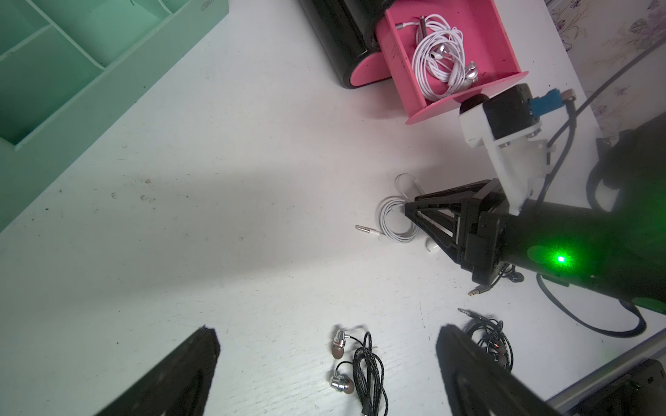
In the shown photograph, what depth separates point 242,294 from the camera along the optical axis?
218 millimetres

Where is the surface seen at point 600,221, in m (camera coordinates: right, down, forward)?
(0.187, 0.011, 0.160)

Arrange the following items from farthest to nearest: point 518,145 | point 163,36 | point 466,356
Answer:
point 163,36 > point 518,145 > point 466,356

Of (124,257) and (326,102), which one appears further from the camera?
(326,102)

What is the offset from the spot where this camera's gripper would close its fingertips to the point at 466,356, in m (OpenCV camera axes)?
(0.045, -0.004, -0.019)

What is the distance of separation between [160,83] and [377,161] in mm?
252

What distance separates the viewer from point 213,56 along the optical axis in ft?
0.872

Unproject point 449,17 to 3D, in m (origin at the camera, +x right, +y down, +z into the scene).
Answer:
(0.147, -0.214, 0.283)

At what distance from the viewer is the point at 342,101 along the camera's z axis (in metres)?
0.306

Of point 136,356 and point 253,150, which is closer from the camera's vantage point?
point 136,356

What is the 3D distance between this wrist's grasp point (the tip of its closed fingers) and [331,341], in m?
0.157

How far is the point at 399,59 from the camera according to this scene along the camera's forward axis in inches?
8.69

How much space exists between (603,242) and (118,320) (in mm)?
359

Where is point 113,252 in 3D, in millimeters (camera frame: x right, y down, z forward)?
(-182, 37, 196)

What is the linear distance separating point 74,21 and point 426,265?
0.416m

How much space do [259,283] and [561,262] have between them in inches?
9.56

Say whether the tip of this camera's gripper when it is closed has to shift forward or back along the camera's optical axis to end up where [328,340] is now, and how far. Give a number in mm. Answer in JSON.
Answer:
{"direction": "forward", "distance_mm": 136}

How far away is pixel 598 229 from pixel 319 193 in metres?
0.223

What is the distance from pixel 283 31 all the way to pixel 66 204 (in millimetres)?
288

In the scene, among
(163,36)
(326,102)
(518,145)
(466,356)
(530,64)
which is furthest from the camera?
(530,64)

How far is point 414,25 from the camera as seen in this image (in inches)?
10.14

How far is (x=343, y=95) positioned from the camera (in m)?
0.309

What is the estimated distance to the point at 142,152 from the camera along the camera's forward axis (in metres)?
0.221

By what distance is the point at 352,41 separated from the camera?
0.864 ft

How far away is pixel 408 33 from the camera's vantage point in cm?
25.8

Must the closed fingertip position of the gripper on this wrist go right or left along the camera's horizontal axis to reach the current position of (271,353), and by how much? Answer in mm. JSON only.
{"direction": "left", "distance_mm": 53}
